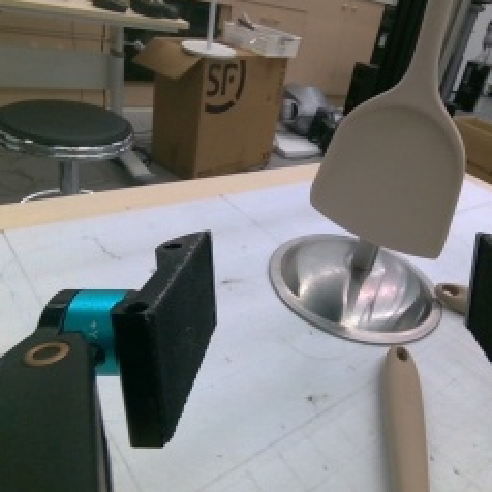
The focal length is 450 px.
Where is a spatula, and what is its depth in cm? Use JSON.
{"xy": [385, 187], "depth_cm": 32.1}
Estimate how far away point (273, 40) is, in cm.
183.0
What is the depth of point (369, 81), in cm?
282.1
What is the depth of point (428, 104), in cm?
29.7
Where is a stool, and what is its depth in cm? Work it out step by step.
Pixel: (73, 133)
Edge pixels: (20, 152), (132, 133)
Size in the image = sqrt((132 - 20)^2 + (152 - 133)^2) = 114 px
True size ≈ 25.4 cm
Distance from the camera = focal length * true size / size in the image = 450 * 25.4 / 114 = 100.3 cm
